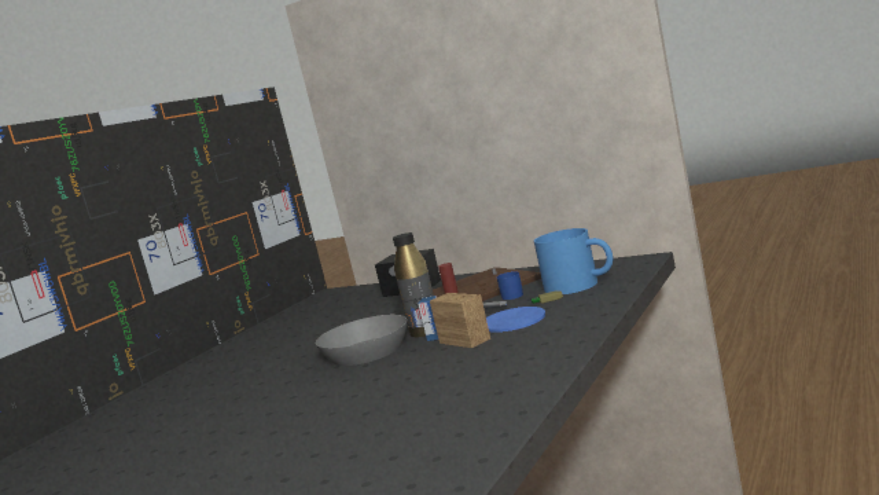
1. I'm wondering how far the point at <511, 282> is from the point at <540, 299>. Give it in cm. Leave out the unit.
7.2
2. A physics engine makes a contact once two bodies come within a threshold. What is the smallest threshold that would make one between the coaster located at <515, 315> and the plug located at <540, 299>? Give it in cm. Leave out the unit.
1.6
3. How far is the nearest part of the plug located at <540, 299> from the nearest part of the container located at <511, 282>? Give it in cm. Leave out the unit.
5.2
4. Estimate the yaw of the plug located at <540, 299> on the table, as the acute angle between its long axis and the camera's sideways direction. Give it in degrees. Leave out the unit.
4
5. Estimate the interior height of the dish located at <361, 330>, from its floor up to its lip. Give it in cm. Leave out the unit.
3.0
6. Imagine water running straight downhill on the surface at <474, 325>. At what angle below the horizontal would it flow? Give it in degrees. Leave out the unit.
89
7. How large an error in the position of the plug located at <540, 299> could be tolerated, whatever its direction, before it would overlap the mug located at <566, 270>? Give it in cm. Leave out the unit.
0.9
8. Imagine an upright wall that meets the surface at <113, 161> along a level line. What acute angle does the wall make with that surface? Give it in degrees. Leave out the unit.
0
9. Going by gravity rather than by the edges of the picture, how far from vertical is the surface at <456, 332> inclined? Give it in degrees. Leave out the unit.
0
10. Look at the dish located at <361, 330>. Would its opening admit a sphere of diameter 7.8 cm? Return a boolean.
True
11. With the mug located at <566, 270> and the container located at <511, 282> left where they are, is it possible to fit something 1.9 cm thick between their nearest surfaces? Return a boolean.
True
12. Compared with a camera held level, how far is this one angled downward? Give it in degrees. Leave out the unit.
10
